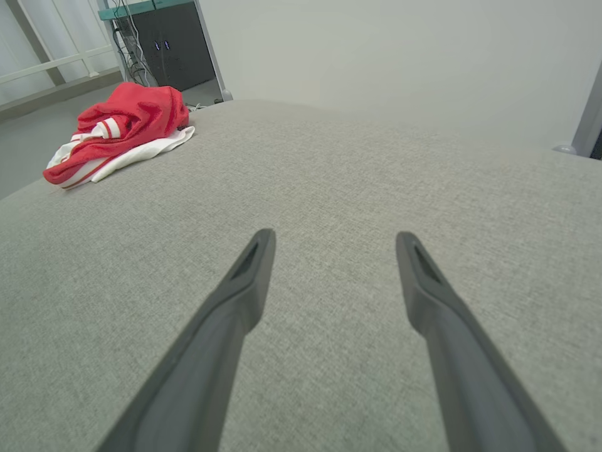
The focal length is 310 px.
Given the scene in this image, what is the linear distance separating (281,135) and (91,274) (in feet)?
0.771

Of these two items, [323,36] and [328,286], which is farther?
[323,36]

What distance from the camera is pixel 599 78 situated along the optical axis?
39.2 cm

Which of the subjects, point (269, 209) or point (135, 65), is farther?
point (135, 65)

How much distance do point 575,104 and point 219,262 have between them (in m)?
0.575

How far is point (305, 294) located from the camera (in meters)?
0.179

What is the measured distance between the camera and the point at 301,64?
779mm

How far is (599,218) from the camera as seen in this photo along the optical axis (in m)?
0.180

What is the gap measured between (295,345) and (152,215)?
0.611ft

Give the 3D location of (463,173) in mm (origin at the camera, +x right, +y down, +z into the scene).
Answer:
(138, -45, 248)

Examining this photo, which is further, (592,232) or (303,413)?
(592,232)

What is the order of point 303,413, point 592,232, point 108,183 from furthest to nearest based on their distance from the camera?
point 108,183
point 592,232
point 303,413

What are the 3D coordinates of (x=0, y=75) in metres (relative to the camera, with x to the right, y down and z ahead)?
(-1.529, -0.765, 1.660)

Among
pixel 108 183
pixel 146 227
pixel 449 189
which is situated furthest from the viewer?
pixel 108 183

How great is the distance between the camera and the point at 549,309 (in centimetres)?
14.0

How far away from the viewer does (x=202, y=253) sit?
0.226 metres

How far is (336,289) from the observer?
0.577 feet

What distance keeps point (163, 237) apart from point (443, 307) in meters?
0.225

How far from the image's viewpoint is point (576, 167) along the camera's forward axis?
0.241m

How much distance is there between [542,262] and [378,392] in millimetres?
122

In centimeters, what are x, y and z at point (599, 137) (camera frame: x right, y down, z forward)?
(48.3, -14.5, 43.4)

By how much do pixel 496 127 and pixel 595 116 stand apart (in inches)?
5.79

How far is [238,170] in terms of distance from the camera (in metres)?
0.314
